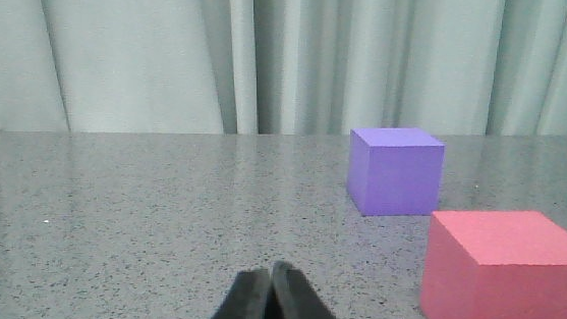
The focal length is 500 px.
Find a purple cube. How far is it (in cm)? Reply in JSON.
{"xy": [395, 163], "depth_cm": 39.4}
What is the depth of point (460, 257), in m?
0.235
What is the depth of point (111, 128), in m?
0.649
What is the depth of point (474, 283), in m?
0.222
